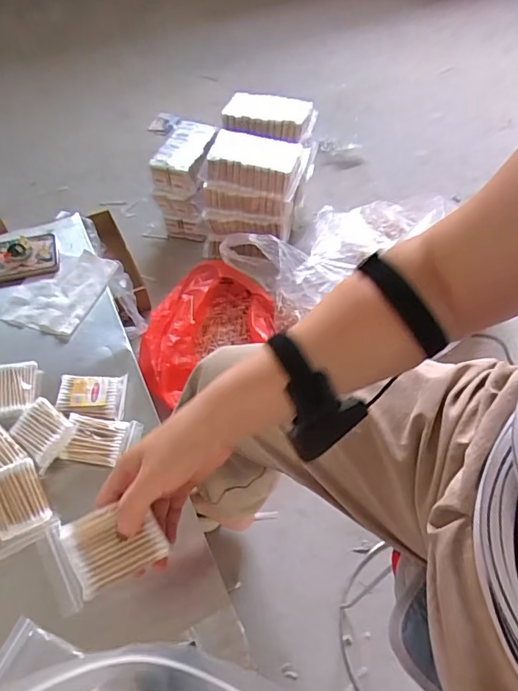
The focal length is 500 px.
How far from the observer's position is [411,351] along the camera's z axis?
39.0 cm

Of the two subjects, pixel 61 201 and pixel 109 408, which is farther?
pixel 61 201

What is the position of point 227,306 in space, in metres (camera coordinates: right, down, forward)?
(-0.076, -0.092, 1.200)

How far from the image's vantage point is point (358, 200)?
1.545 metres

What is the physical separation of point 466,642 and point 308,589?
0.545 meters

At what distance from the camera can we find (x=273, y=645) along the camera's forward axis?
83.0 centimetres

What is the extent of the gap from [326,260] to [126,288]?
459 millimetres

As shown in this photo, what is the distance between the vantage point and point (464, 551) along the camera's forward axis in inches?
15.89

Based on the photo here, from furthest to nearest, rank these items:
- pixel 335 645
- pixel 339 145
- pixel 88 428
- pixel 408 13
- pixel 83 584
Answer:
1. pixel 408 13
2. pixel 339 145
3. pixel 335 645
4. pixel 88 428
5. pixel 83 584

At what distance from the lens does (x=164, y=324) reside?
1.136 metres

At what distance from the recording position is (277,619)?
0.851 m

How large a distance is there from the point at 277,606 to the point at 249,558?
0.309 ft

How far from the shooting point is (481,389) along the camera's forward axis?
477 mm

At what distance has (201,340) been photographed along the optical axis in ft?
3.733

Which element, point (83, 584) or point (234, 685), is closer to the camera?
point (234, 685)

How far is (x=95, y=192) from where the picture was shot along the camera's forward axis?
1.555 meters

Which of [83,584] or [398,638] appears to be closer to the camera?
[83,584]

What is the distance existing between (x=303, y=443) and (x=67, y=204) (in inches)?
54.97

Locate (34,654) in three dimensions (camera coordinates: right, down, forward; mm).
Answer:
(-210, 289, 451)

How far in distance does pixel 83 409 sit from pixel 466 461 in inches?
16.47

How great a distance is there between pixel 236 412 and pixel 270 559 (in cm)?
62.2

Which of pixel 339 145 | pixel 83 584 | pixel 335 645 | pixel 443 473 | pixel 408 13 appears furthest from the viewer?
pixel 408 13

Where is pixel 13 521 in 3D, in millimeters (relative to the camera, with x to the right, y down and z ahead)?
(-257, 184, 512)
